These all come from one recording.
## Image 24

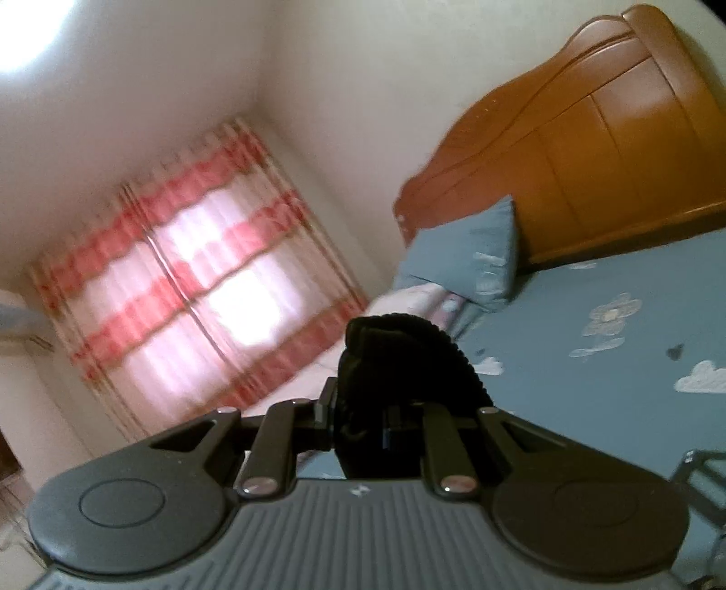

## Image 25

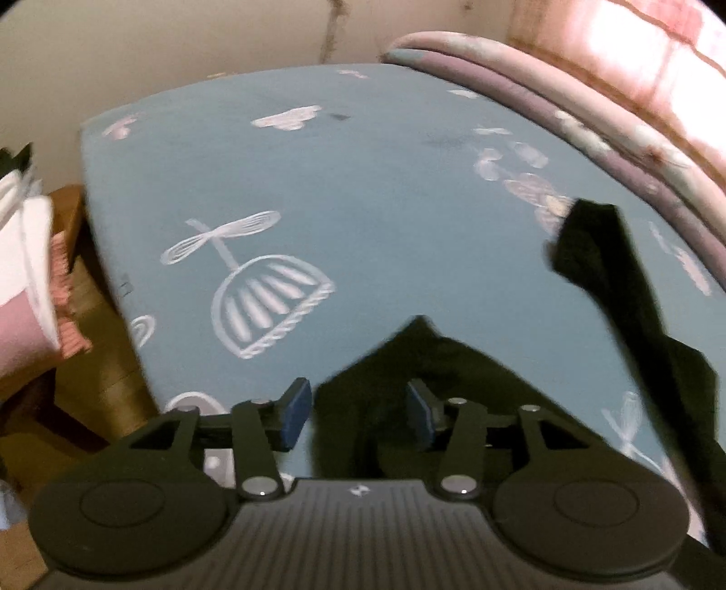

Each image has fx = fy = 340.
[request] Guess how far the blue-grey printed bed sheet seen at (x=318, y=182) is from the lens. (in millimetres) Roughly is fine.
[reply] 382
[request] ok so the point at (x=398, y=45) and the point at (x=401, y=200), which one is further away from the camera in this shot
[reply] point at (x=398, y=45)
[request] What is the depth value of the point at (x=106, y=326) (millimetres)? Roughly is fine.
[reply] 712
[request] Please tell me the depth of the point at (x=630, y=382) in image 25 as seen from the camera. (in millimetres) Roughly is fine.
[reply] 266
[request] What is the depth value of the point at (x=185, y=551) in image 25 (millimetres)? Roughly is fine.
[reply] 38
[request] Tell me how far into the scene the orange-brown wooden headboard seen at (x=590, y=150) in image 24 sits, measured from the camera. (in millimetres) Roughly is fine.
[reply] 726
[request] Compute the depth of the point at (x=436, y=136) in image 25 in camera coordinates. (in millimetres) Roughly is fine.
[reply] 529
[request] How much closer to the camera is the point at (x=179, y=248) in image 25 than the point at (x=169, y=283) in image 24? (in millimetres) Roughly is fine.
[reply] 2003
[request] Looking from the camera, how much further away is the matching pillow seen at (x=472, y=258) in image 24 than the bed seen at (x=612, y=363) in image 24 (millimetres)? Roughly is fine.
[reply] 646
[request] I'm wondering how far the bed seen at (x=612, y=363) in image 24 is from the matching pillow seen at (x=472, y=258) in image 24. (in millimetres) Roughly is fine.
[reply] 710
